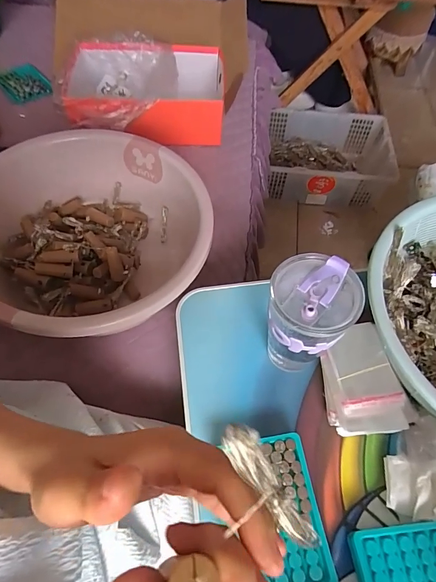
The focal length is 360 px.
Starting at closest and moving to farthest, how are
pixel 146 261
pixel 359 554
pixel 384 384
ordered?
1. pixel 359 554
2. pixel 384 384
3. pixel 146 261

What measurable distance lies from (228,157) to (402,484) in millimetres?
645

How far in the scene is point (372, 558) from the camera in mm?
329

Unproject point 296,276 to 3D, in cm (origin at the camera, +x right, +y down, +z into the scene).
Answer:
(7.5, -1.4, 34.9)

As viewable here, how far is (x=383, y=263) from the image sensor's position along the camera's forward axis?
15.88 inches

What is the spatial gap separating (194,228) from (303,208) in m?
0.80

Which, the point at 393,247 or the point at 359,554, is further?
the point at 393,247

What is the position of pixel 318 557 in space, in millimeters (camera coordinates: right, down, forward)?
(91, 242, 331)

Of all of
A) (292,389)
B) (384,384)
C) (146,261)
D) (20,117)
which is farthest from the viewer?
(20,117)

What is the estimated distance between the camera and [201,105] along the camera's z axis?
0.66 m

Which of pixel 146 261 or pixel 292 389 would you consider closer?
pixel 292 389

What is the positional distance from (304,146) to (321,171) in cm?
16.6

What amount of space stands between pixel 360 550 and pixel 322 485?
0.202ft

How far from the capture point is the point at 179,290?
1.451 ft

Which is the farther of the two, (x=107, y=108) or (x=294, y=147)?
(x=294, y=147)

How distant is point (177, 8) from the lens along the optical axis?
2.723 feet

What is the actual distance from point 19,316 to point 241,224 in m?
0.41

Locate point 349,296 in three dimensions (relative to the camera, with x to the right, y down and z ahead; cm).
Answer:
(12.2, 0.5, 33.6)

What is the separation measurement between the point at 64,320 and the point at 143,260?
21.9 cm

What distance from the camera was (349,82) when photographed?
123.5 centimetres

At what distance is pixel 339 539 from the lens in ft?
1.16

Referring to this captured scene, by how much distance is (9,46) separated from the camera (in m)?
1.09

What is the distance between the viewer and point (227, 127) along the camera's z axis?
2.639 feet
